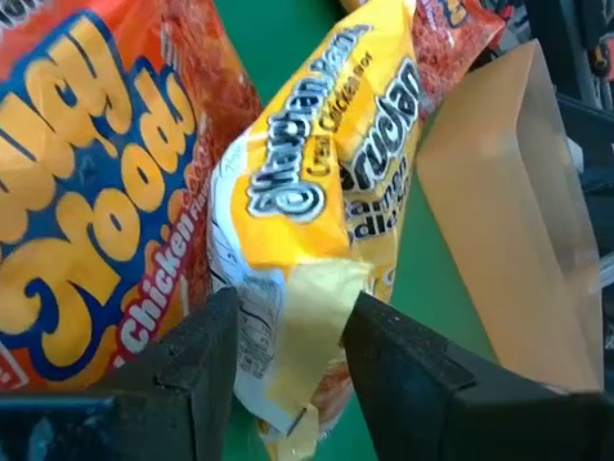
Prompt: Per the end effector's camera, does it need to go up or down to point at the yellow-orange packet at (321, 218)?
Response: up

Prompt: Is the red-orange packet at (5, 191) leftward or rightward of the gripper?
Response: left

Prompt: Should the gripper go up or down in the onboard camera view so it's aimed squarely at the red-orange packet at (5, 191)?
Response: up

